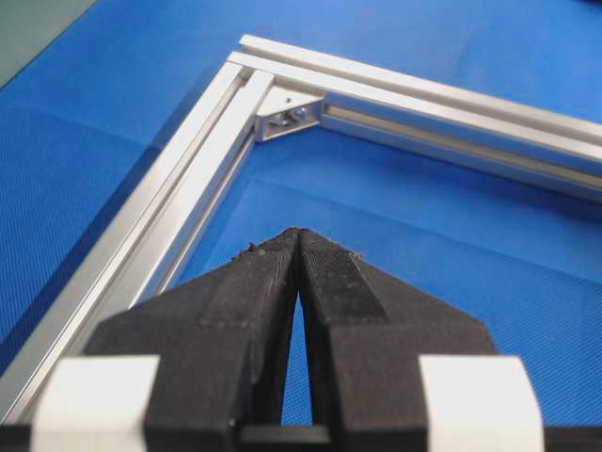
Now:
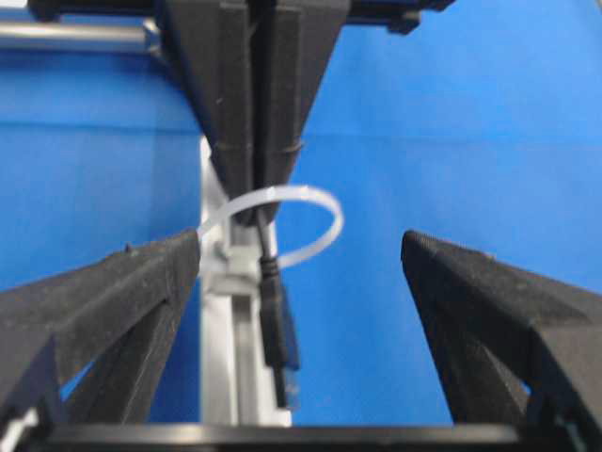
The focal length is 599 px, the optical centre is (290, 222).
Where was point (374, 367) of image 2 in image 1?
out of view
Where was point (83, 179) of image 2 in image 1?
[587, 341]
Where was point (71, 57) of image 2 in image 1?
[557, 199]
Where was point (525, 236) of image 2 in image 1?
out of view
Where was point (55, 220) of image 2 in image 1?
[565, 382]
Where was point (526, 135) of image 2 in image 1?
out of view
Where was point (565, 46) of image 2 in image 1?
out of view
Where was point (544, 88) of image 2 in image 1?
out of view
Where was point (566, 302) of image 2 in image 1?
on the gripper
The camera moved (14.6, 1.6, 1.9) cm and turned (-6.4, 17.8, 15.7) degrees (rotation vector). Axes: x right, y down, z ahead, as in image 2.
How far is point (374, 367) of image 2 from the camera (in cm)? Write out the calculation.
Match in image 1: out of view, so can't triangulate
Depth ≈ 24.0 cm
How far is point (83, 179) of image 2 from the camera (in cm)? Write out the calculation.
Match in image 1: (587, 341)
Lens distortion: small
Corrected for the turn = (587, 341) rotated by (6.4, -17.8, -15.7) degrees = (390, 213)
Disparity in x = 390 - 83 = 307 px
Pixels from centre = 390 - 290 = 100 px
Depth = (focal length · move right - pixels from centre · move ahead) / disparity = (599 · 14.6 - 100 · 1.9) / 307 = (8745.4 - 190) / 307 = 8555.4 / 307 = 27.9 cm
